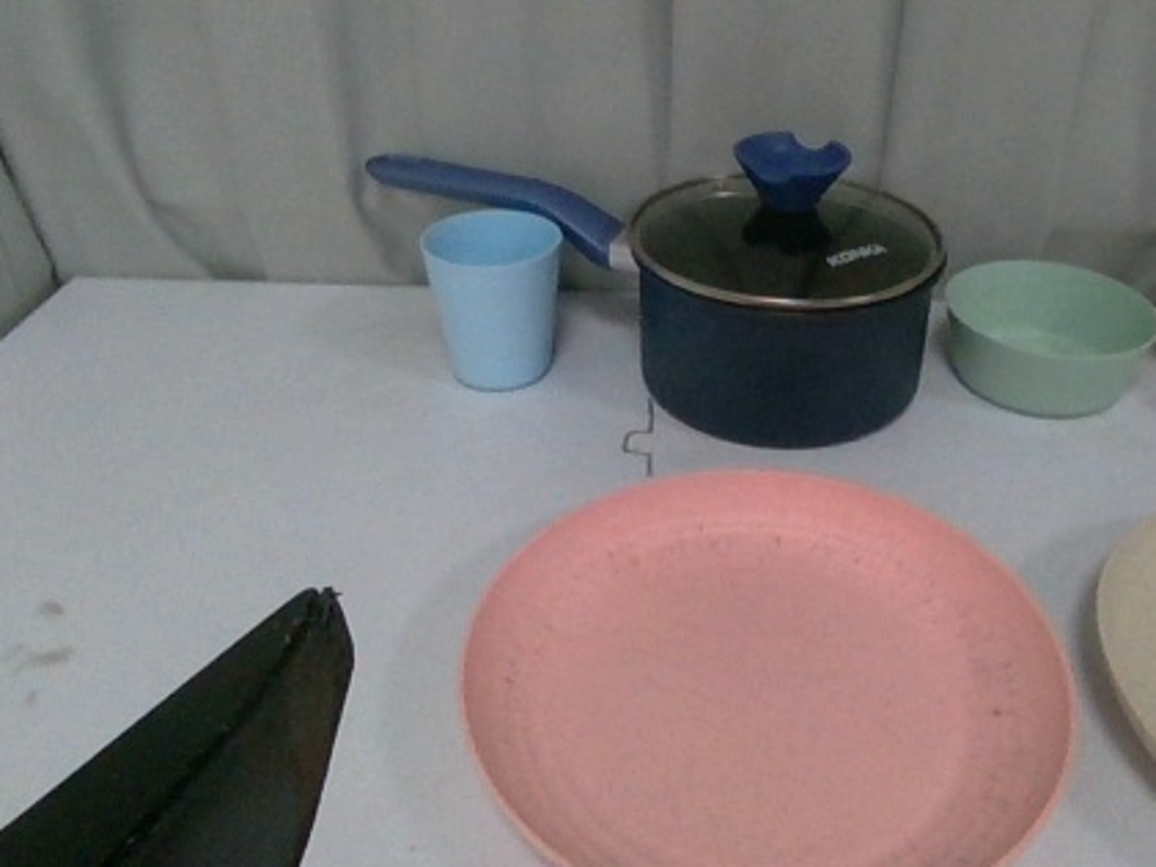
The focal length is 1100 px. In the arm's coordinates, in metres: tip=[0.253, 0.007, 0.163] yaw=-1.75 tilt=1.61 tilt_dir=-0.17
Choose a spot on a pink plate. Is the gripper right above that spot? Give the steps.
Pink plate: pixel (767, 692)
Where the gripper would land: below the picture
Offset right in the picture ≈ 0.036 m
Offset up in the picture ≈ 0.245 m
Picture right, in the arm's axes = (cos(yaw), sin(yaw)) = (cos(-1.75), sin(-1.75)) = (-0.178, -0.984)
Picture up, in the arm's axes = (-sin(yaw), cos(yaw)) = (0.984, -0.178)
Move = offset right × picture right + offset up × picture up = 0.036 × (-0.178, -0.984) + 0.245 × (0.984, -0.178) = (0.235, -0.079) m
New position = tip + move = (0.253, 0.007) + (0.235, -0.079) = (0.488, -0.072) m
Distance to move = √(0.235² + (-0.079)²) = 0.248 m
Lined up (within 0.02 m)? 0.248 ≥ 0.02, so no
